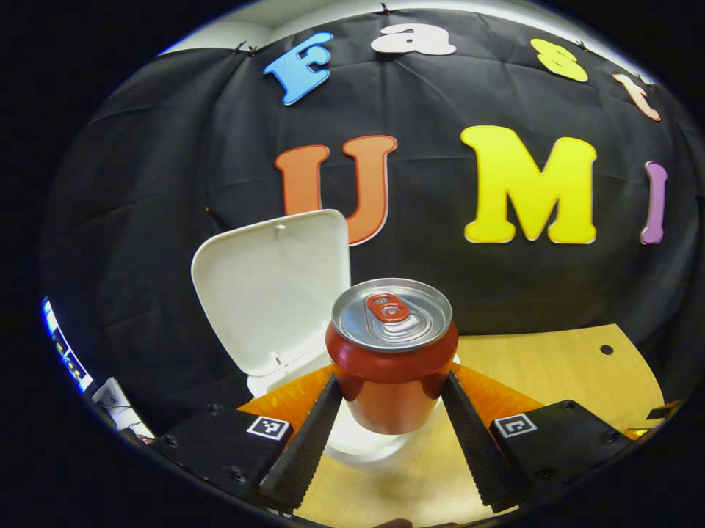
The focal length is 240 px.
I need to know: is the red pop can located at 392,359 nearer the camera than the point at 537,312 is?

yes

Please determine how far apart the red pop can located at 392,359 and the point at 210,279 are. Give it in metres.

0.162 metres

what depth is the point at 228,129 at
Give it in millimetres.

562 millimetres

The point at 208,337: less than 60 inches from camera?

yes

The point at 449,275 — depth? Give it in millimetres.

495 millimetres

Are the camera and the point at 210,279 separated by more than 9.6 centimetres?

yes

